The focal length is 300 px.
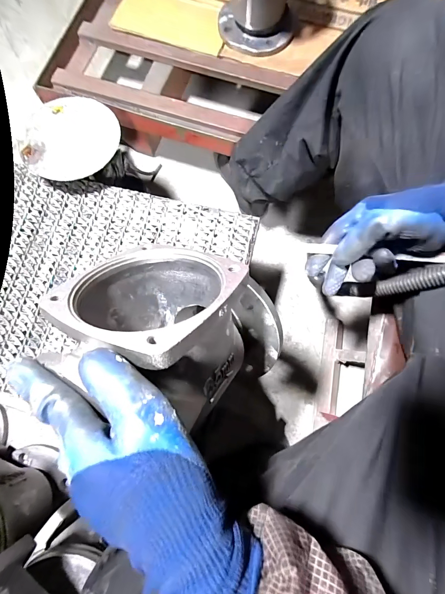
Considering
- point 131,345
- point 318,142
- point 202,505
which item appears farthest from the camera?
point 318,142

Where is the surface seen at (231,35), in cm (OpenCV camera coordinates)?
(2.2, -61.8, 69.9)

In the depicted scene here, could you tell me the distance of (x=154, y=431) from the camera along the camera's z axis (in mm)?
165

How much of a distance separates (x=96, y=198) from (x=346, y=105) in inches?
16.10

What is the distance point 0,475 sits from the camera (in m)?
0.50

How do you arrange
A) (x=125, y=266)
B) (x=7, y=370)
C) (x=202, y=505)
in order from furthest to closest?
1. (x=7, y=370)
2. (x=125, y=266)
3. (x=202, y=505)

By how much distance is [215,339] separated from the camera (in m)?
0.26

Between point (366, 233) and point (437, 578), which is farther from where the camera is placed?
point (366, 233)

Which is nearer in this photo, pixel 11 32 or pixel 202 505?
pixel 202 505

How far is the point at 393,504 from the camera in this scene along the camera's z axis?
0.23 m

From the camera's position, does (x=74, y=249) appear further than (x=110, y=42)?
No

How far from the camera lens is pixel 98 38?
714mm

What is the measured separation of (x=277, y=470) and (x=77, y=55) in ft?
3.18

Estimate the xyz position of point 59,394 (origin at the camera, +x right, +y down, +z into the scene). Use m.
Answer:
(-0.105, 0.063, 0.191)

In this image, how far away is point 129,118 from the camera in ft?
2.09

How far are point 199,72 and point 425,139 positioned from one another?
60.2cm

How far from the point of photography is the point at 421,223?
0.935ft

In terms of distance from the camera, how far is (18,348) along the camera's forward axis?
462 mm

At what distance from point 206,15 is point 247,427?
967 mm

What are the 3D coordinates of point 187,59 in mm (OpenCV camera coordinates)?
(-82, -554, 691)

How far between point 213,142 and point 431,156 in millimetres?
437

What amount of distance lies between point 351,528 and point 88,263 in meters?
0.48

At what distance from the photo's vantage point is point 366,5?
0.73 meters
